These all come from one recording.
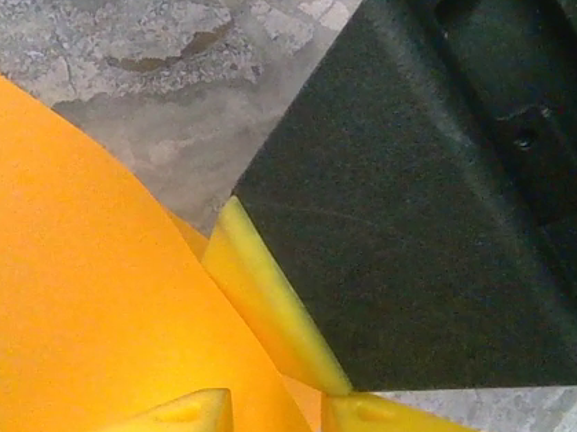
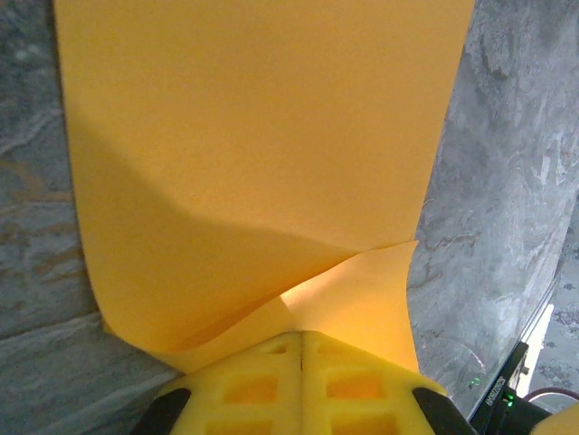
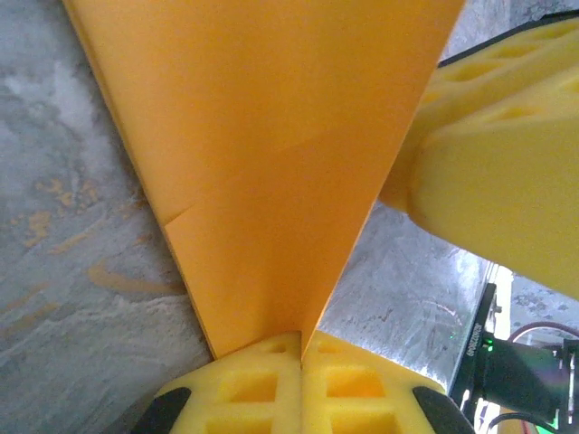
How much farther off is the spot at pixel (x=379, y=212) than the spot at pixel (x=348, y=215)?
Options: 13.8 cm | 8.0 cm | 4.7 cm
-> 8.0 cm
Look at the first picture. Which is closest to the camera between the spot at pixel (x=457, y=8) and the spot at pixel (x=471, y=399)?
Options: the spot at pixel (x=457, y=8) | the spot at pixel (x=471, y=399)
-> the spot at pixel (x=457, y=8)
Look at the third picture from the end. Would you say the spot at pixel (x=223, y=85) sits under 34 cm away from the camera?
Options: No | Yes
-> Yes
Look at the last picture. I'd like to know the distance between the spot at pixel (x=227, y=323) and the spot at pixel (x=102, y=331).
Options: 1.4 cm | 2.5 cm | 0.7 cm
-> 2.5 cm
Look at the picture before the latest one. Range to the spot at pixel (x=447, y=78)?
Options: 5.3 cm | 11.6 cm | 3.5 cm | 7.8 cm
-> 11.6 cm
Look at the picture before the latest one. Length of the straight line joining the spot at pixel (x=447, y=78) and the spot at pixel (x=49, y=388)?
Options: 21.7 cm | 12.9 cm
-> 12.9 cm
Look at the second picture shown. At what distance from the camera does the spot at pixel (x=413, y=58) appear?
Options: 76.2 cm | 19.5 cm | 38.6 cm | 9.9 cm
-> 9.9 cm
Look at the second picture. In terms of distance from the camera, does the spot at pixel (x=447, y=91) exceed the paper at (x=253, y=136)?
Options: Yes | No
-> Yes
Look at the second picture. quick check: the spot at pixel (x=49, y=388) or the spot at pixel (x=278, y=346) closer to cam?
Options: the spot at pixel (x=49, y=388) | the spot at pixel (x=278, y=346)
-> the spot at pixel (x=49, y=388)
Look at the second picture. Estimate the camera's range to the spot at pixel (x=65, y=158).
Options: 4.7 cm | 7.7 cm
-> 4.7 cm
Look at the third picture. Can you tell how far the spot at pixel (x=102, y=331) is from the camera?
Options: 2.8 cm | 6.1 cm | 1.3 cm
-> 6.1 cm
